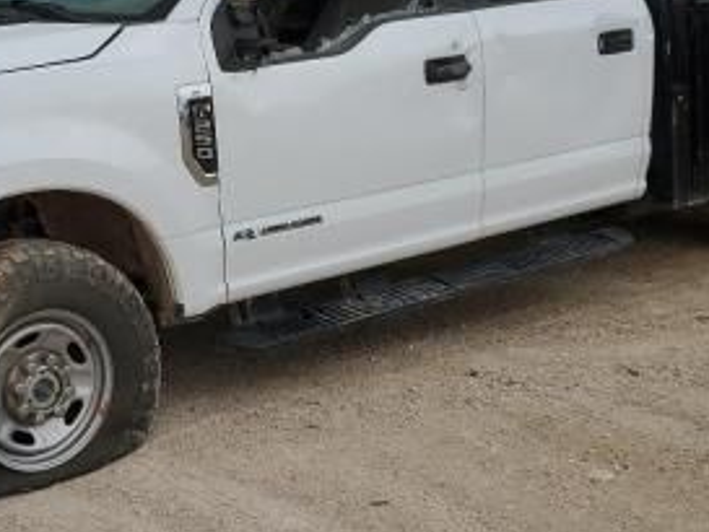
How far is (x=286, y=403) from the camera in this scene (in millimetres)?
5508

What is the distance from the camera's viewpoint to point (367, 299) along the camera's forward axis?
5624 mm

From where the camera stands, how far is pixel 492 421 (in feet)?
17.3

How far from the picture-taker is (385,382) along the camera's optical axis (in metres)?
5.71

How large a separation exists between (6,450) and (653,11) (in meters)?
3.48

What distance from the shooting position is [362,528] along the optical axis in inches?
172

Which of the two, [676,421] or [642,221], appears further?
[642,221]

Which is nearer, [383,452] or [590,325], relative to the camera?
[383,452]

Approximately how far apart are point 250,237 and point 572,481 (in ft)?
4.34

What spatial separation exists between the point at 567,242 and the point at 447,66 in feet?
4.02

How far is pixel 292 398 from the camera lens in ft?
18.3

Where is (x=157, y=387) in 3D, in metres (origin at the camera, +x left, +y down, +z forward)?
(0.65, 0.40, 4.88)

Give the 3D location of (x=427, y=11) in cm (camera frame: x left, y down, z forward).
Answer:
(-27, -95, 559)

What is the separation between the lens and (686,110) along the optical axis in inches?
264

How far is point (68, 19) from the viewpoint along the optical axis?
494cm

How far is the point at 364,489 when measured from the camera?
466 centimetres

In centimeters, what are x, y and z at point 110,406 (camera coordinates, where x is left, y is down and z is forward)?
(78, 45, 476)

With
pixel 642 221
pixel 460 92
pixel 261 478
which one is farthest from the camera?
pixel 642 221

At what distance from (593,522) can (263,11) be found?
8.38ft

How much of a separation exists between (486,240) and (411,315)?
475 millimetres

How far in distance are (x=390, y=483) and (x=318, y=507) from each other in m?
0.29

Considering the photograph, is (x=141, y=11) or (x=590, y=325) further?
(x=590, y=325)

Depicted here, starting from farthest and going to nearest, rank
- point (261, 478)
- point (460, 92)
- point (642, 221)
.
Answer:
point (642, 221), point (460, 92), point (261, 478)
